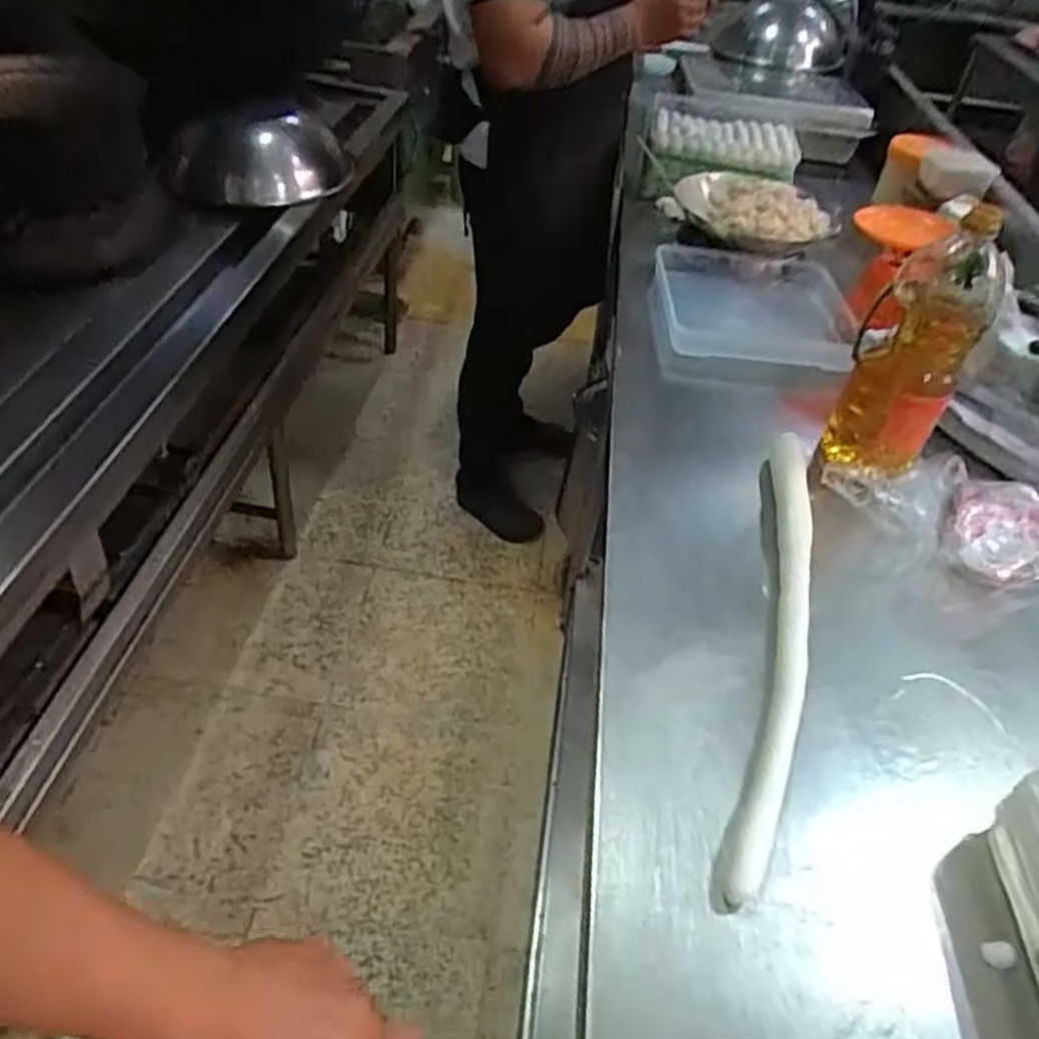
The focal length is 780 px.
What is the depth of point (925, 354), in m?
0.832
